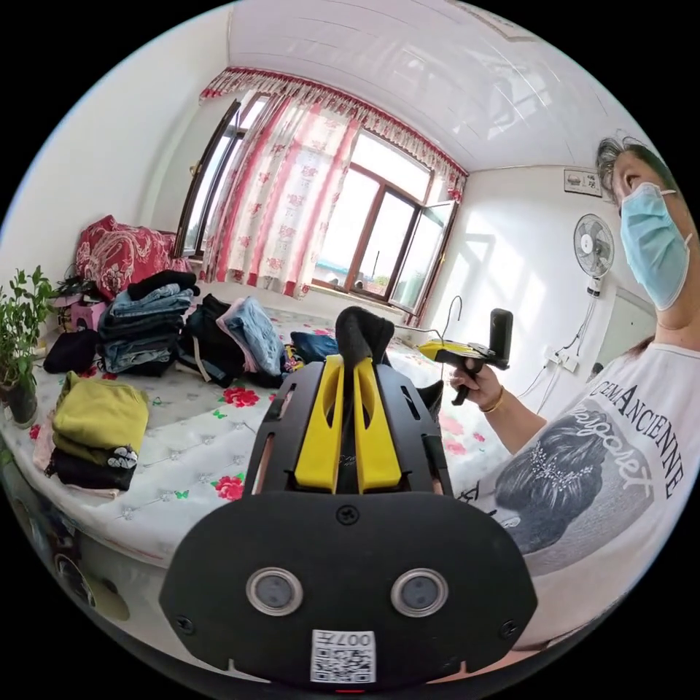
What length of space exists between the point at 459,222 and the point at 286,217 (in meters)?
2.160

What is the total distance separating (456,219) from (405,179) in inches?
36.09

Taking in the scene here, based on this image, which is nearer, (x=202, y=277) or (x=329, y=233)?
(x=202, y=277)

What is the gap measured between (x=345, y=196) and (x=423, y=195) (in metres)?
1.217

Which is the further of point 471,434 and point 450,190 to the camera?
point 450,190

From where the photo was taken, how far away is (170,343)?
0.652 metres

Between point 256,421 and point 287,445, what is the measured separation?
73.0 centimetres

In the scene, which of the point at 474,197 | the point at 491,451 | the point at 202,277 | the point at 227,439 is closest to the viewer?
the point at 227,439

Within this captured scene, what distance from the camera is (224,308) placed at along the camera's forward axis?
0.783m

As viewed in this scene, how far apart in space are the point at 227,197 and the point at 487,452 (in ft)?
8.966

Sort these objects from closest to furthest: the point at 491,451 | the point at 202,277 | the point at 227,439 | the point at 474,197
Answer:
the point at 227,439
the point at 491,451
the point at 202,277
the point at 474,197

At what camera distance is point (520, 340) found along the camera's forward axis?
1567mm

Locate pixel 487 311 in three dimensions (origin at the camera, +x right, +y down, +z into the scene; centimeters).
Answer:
(142.2, -46.4, 186.1)

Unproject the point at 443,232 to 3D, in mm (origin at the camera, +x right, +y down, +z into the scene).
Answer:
(1092, -1477, 2057)

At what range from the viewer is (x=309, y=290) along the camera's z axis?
85.72 inches

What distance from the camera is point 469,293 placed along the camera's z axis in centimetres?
210.3

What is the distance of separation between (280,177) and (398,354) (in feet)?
7.298

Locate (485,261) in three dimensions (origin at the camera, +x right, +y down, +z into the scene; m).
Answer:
(1.516, -1.071, 1.896)

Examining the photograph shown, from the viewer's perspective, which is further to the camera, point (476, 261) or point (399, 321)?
point (399, 321)

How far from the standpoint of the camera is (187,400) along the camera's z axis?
624mm

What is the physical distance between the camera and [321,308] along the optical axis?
233.8cm

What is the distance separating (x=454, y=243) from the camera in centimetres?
226.2

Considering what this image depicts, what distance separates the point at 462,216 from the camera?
2124 millimetres
